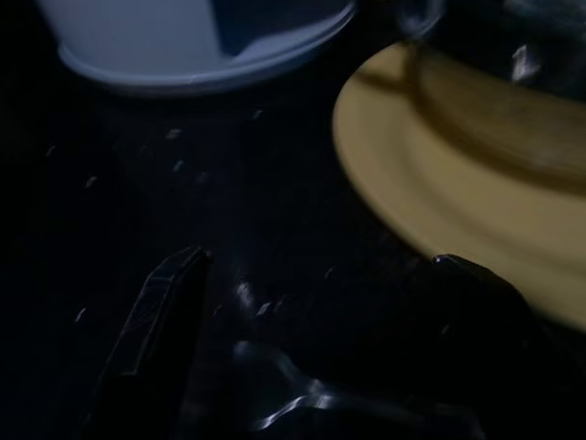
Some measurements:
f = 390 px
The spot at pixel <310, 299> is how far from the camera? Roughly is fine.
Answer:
139 millimetres.
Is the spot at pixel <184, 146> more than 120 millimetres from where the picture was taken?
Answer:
Yes.
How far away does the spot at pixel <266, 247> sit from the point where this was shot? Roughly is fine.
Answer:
156 millimetres.
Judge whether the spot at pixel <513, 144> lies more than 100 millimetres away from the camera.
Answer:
Yes.
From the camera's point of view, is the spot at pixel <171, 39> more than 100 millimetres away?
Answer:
Yes.
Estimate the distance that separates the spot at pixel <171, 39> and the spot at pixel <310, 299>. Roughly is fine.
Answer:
171 millimetres.
